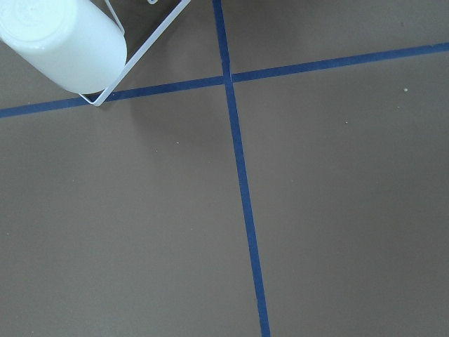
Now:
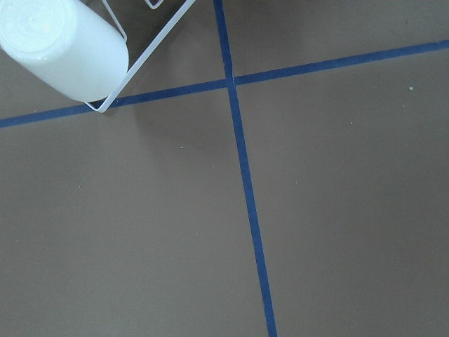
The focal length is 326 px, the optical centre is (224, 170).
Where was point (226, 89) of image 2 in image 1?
[223, 86]
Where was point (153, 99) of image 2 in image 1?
[149, 94]
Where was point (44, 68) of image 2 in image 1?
[41, 57]
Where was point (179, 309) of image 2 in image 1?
[172, 305]
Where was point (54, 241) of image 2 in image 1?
[46, 234]
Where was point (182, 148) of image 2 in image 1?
[177, 144]
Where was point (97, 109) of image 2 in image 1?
[92, 102]
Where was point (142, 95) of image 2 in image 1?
[139, 89]
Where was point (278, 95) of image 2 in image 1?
[274, 93]
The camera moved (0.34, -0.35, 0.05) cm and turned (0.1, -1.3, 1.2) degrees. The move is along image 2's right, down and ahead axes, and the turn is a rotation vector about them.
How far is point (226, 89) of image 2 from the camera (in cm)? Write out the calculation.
Match in image 1: (223, 86)
Lens distortion: small
With the camera's turn undone = (223, 86) rotated by (-0.1, 1.3, -1.2) degrees = (229, 87)
Shift in x = 229 - 226 = 3 px, too small to triangulate
Estimated depth ≈ 37.3 cm
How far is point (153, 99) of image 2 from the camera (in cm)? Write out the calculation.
Match in image 1: (149, 94)
Lens distortion: small
With the camera's turn undone = (149, 94) rotated by (-0.1, 1.3, -1.2) degrees = (155, 96)
Shift in y = 96 - 99 = -3 px, too small to triangulate
Estimated depth ≈ 37.6 cm
